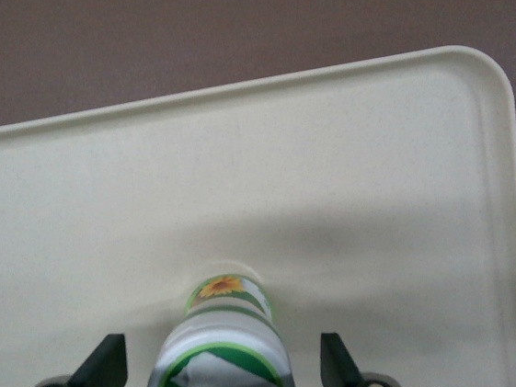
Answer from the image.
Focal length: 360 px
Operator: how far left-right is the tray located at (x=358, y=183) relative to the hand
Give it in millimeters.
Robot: 73 to the right
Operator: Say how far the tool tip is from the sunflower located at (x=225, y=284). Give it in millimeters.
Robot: 36
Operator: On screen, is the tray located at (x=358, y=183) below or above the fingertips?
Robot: above
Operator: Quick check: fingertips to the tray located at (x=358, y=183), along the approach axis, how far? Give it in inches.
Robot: 2.3
